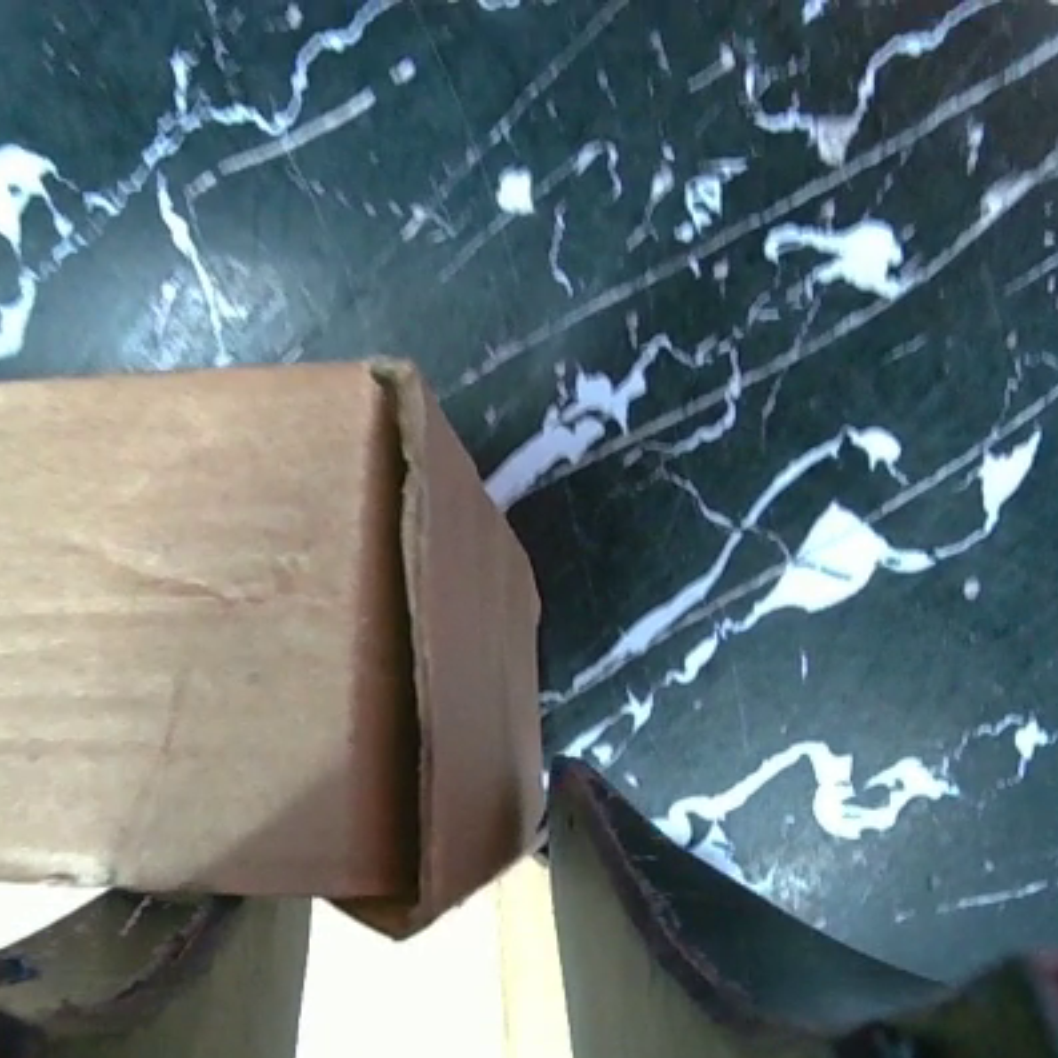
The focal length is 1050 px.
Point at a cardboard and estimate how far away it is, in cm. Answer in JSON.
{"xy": [161, 632], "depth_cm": 9.6}
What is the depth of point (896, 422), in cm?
16.8
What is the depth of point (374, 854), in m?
0.09
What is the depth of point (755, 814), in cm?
18.9
